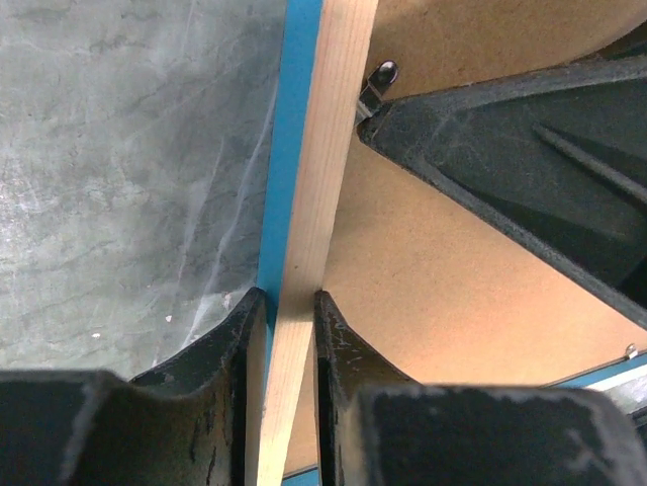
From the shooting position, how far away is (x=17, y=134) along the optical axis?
99 millimetres

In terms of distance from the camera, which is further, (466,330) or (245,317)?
(466,330)

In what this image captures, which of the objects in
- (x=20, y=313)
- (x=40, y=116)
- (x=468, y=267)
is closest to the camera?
(x=40, y=116)

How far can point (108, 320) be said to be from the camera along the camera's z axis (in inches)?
5.40

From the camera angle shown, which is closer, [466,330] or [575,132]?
[575,132]

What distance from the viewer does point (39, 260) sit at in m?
0.117

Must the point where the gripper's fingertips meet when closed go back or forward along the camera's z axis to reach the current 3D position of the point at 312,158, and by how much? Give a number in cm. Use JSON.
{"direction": "back", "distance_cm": 3.3}

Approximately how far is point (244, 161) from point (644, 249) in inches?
4.22

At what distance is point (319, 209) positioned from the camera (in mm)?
125

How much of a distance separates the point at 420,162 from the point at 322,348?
4.8 cm

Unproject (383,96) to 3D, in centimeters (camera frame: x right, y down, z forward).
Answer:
(1.7, -4.2, 12.6)

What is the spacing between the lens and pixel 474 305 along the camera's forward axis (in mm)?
209

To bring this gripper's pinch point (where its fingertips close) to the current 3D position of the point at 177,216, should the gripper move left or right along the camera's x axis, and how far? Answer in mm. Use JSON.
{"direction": "left", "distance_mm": 33}

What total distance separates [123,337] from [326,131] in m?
0.096

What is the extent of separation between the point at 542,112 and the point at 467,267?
0.101m

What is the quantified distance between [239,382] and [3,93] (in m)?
0.083

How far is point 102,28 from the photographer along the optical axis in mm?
96

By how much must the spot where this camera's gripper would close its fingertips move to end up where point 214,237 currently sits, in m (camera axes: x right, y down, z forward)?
(-0.024, -0.020, -0.011)

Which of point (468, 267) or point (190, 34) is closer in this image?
point (190, 34)

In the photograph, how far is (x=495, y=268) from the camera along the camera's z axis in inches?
7.84

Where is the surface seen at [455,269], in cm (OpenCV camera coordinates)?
(5.6, 1.1, 18.7)

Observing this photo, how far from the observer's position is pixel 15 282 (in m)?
0.118

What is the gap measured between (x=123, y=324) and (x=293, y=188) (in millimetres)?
74

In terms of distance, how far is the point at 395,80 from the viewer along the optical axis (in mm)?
125

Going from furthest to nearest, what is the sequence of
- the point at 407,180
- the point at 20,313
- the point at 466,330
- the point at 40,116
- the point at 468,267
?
the point at 466,330 → the point at 468,267 → the point at 407,180 → the point at 20,313 → the point at 40,116

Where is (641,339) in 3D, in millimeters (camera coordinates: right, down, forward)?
(242, 74, 336)

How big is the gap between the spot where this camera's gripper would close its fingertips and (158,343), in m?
0.050
